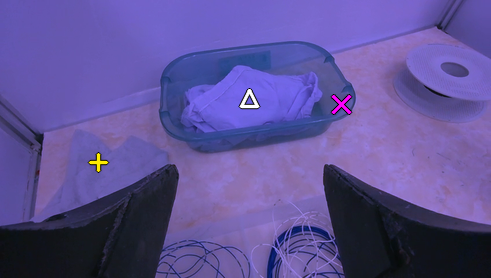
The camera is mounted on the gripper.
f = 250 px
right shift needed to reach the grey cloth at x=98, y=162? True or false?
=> False
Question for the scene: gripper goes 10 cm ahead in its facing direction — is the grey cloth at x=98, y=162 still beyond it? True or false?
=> True
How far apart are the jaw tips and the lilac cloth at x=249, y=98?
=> The gap is 32.5 cm.
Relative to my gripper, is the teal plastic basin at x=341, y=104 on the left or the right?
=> Right for the teal plastic basin at x=341, y=104.
